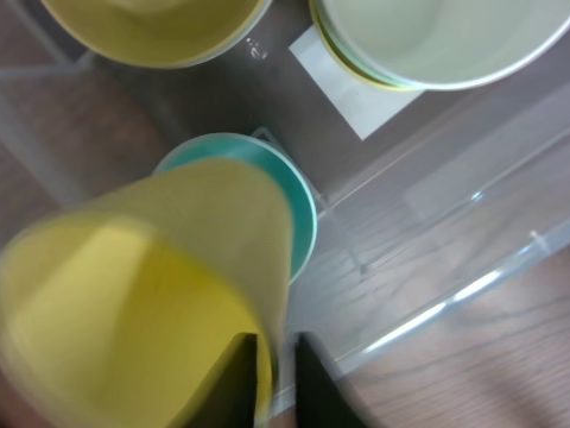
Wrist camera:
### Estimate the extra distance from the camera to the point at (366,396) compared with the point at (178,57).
12.6 centimeters

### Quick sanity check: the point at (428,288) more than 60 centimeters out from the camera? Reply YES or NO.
NO

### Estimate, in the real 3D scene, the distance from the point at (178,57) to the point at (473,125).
17.4 centimeters

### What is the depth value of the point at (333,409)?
6.1 centimeters

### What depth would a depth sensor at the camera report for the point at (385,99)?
23.1 centimeters

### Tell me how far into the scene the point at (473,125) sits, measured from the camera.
23.6 centimeters

